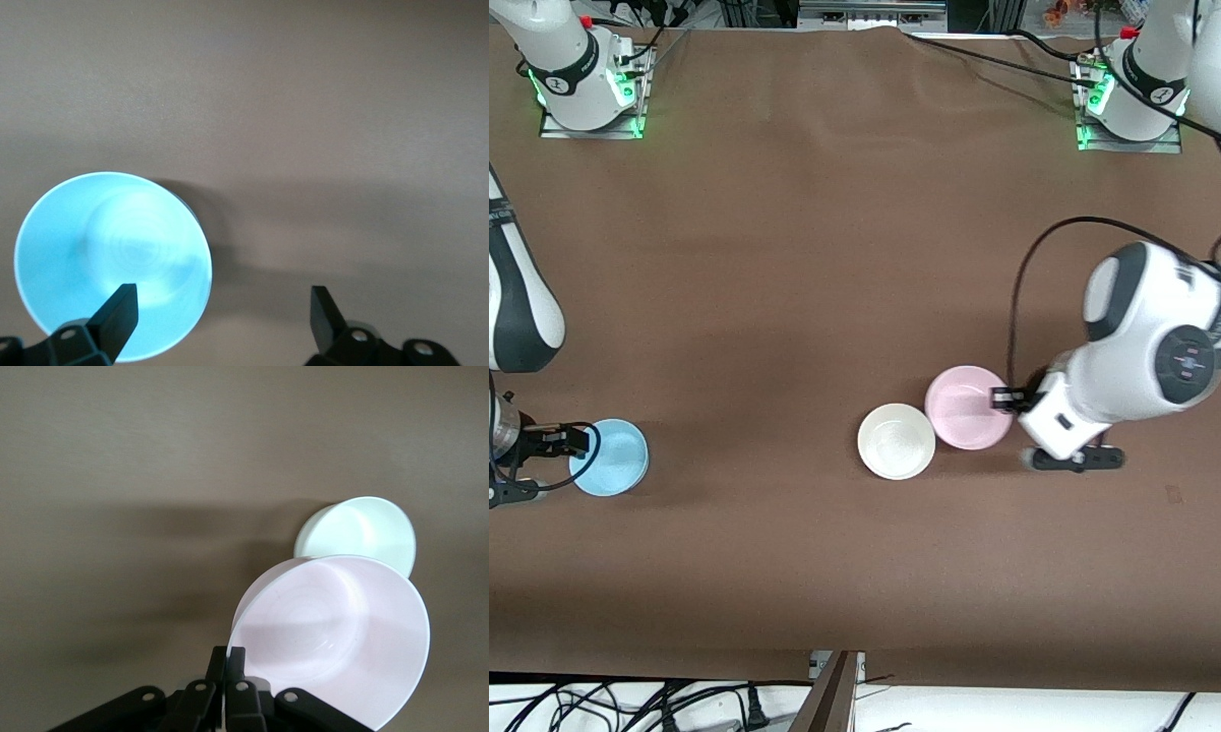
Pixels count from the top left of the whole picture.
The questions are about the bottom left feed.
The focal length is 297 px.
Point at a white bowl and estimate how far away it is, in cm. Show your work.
Pixel: (359, 534)
Opposite edges: (306, 522), (415, 541)
Apparent size = √((415 - 306)² + (541 - 522)²) = 111 px
True size ≈ 11.6 cm
Distance from the camera = focal length · true size / apparent size = 297 · 11.6 / 111 = 31.0 cm
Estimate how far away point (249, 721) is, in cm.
9.0
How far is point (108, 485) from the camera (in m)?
0.249
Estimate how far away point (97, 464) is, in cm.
24.3
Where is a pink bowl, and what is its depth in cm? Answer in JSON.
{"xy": [336, 641], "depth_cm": 20.9}
